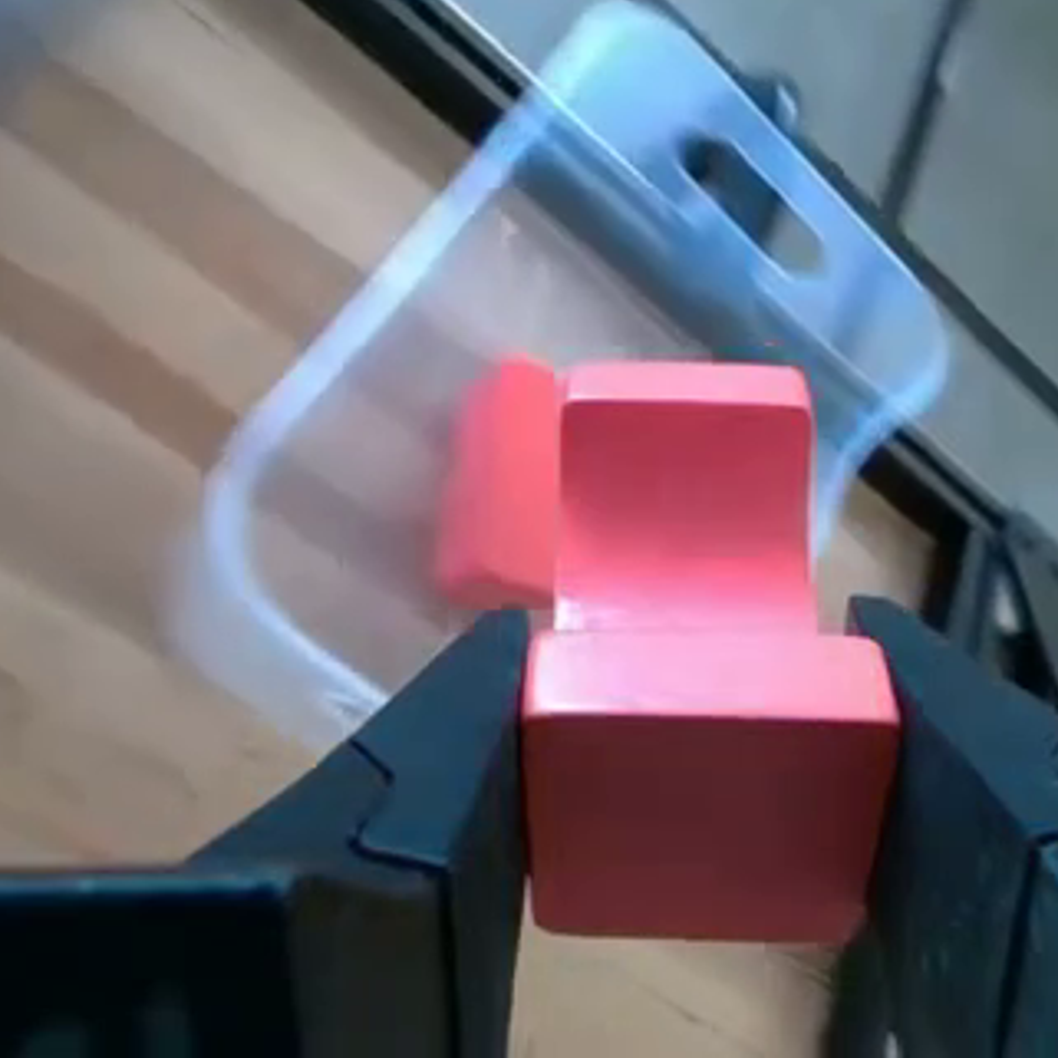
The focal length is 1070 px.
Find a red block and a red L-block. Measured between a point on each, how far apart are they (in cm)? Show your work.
Red block: at (505, 433), depth ~ 27.8 cm
Red L-block: at (710, 713), depth ~ 8.3 cm
Difference in the image plane ~ 4.0 cm
Depth difference = 27.8 - 8.3 = 19.5 cm
Straight-line distance = sqrt(difference in the image plane**2 + depth difference**2) = sqrt(4.0**2 + 19.5**2) = 19.9 cm
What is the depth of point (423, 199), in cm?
32.8
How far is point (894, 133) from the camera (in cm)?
239.7
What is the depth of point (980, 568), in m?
0.399
